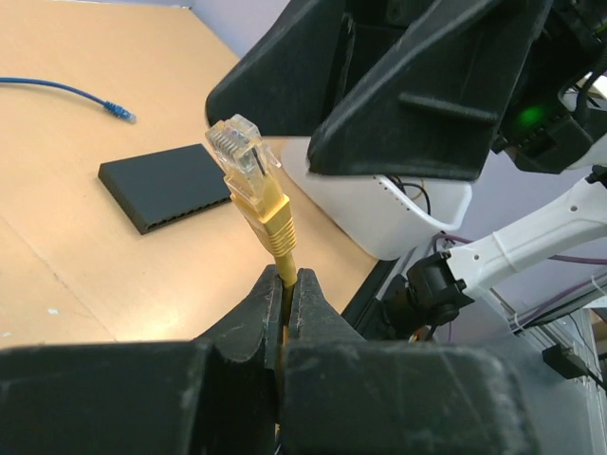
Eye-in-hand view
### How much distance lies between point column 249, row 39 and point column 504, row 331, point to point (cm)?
83.7 cm.

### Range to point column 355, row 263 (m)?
0.635 m.

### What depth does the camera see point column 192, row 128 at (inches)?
24.0 in.

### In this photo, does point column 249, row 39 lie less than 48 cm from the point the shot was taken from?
No.

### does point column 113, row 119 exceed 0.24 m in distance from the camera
Yes.

